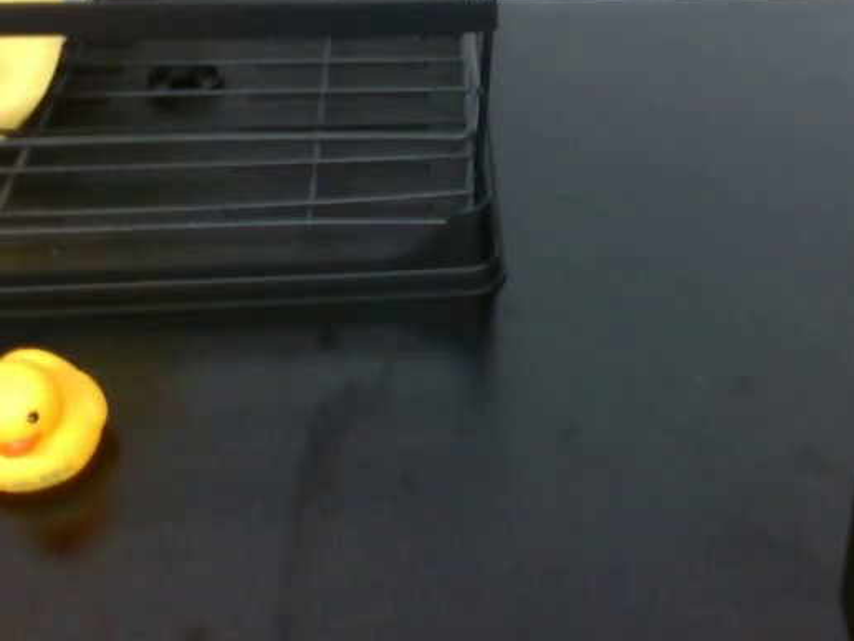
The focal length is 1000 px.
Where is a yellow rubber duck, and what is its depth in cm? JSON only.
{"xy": [53, 408], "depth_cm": 34.0}
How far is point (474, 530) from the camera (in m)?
0.342
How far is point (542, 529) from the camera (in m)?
0.344
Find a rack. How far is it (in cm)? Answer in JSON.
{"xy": [259, 131], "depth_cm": 49.0}
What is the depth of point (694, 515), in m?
0.351
